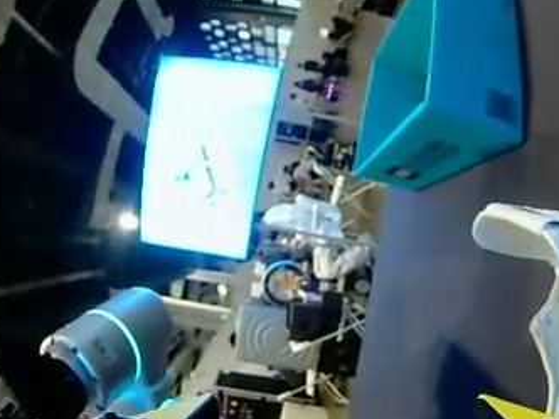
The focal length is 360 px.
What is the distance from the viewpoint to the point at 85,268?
5.11 meters

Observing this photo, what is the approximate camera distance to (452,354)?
434mm

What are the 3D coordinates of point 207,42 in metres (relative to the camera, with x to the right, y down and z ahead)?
(-1.434, -3.122, 6.046)

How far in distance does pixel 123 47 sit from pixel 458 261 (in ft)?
19.69

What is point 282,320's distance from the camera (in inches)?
122.95

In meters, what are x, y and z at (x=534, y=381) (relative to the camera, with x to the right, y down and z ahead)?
(0.250, 0.165, 0.253)

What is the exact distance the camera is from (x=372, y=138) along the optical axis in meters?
0.74

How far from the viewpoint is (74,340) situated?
29.3cm

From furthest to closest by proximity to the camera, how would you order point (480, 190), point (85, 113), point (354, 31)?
point (354, 31) → point (85, 113) → point (480, 190)

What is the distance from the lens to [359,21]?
17.941ft

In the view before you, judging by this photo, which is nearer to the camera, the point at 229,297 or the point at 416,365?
the point at 416,365

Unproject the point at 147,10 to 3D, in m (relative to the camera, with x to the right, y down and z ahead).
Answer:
(-2.412, -3.482, 5.169)

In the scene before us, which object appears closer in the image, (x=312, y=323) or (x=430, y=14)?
(x=430, y=14)

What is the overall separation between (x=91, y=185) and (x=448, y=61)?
5698mm

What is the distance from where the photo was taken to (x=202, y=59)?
1644 mm

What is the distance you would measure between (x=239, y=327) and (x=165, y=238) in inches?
62.42

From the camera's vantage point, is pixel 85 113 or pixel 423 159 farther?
pixel 85 113

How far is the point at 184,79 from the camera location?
168.0 cm

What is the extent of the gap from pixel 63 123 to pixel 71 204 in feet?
3.94

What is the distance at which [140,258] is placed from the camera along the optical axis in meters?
6.19

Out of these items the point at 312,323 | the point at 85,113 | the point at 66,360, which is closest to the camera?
the point at 66,360

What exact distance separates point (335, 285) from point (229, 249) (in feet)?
4.80

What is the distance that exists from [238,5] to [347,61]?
2.31 metres
